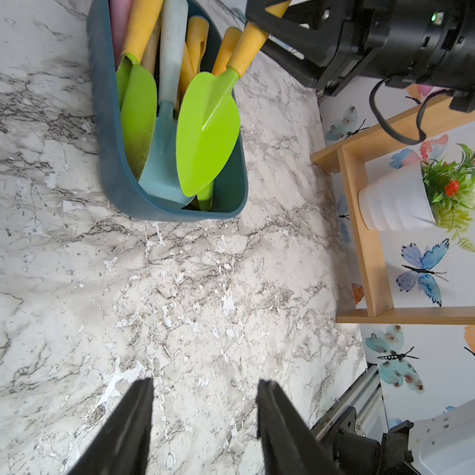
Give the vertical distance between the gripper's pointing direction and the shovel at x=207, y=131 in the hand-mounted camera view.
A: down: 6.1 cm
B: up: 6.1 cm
B: up: 6.1 cm
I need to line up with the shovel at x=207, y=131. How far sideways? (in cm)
Right: 0.3 cm
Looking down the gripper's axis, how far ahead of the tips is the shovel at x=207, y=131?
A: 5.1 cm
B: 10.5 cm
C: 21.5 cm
C: 21.5 cm
